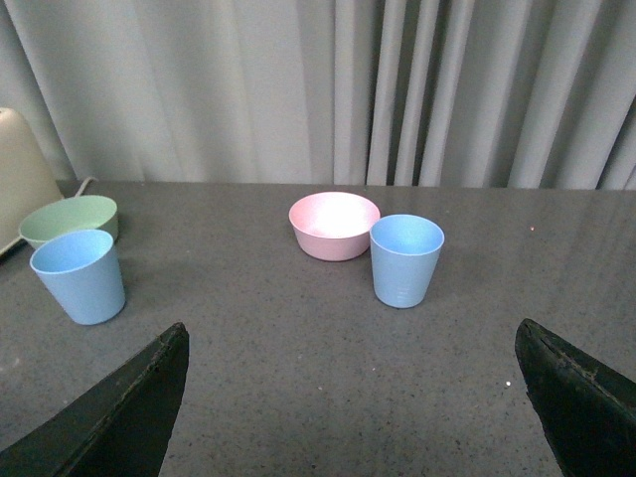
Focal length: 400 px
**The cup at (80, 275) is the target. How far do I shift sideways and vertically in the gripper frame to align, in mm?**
It's 241 millimetres to the left and 150 millimetres down in the gripper's frame.

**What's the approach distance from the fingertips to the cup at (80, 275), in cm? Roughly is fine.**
Close to 24 centimetres.

